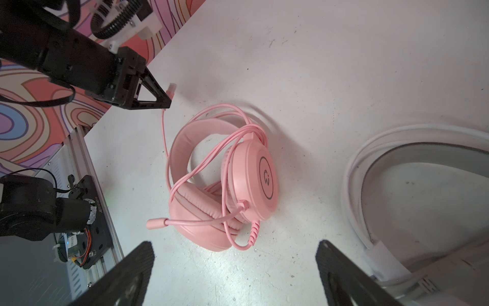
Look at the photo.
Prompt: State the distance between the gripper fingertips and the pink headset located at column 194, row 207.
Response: 108 mm.

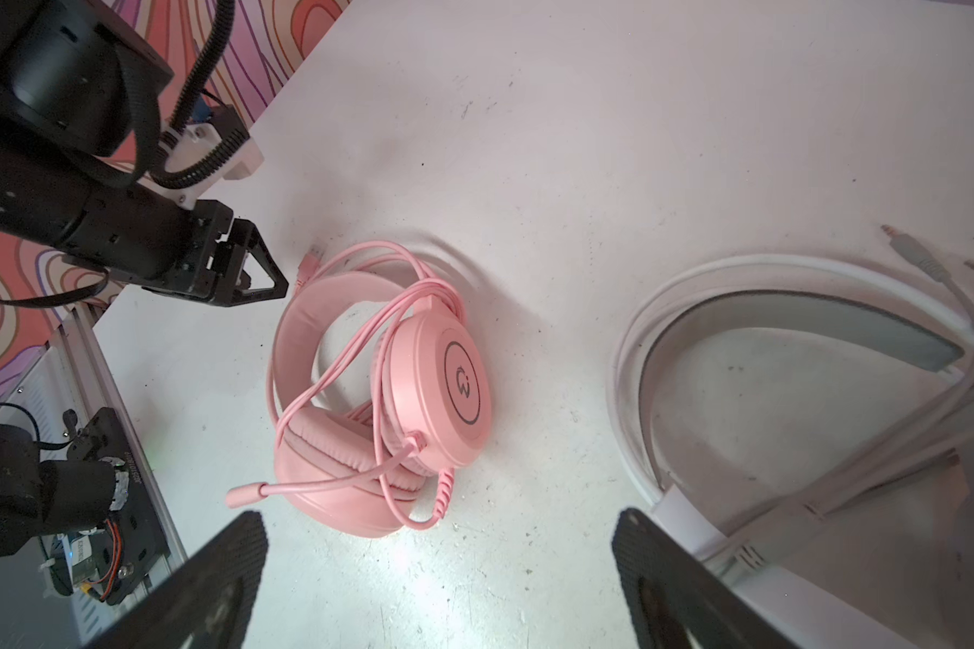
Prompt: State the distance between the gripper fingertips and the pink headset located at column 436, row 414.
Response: 109 mm.

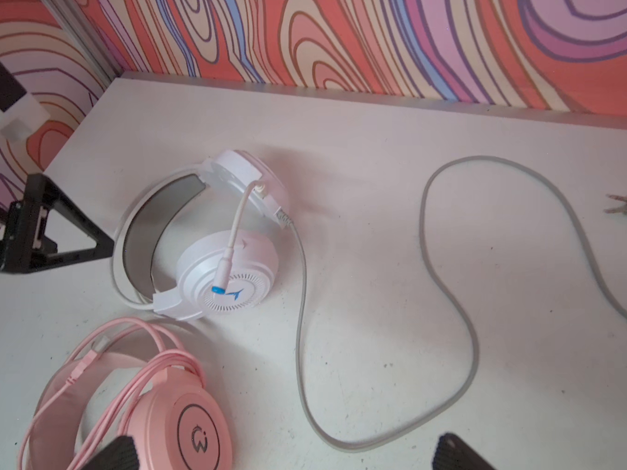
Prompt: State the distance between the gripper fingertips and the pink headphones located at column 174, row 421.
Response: 170 mm.

